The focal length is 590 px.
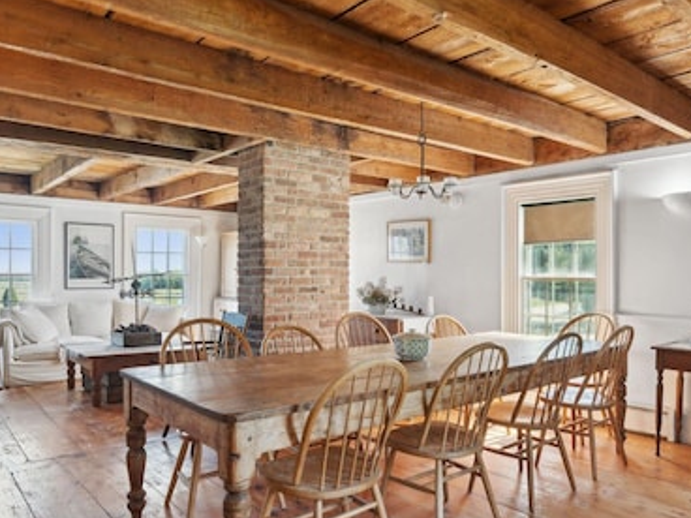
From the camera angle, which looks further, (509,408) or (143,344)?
(143,344)

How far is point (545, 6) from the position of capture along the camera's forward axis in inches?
95.9

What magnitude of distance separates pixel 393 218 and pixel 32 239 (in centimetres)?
463

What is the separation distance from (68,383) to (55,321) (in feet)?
4.27

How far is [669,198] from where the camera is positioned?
13.5ft

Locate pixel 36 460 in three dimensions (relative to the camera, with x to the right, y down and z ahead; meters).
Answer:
(-1.93, 1.28, 3.84)

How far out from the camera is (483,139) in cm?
450

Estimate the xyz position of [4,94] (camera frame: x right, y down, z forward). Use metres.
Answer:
(-2.03, -0.98, 3.74)

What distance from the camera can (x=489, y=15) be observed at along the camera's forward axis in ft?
7.19

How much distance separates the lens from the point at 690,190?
4061mm

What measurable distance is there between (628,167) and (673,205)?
0.50 metres

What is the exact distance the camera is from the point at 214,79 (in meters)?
3.01

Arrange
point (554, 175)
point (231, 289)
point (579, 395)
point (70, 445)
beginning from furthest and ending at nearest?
point (231, 289) → point (554, 175) → point (70, 445) → point (579, 395)

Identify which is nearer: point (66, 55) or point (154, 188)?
point (66, 55)

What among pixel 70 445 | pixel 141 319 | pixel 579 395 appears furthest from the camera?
pixel 141 319

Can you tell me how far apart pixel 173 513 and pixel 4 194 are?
19.3ft

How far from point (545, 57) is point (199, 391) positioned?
196 cm

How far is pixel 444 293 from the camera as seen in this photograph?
5.89 metres

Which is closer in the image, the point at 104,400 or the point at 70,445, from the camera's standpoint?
the point at 70,445

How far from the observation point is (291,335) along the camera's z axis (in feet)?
13.4

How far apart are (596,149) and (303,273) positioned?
2.36 metres

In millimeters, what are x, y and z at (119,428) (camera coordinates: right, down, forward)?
(-1707, 1299, 4593)

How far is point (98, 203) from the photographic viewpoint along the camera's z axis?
26.7ft
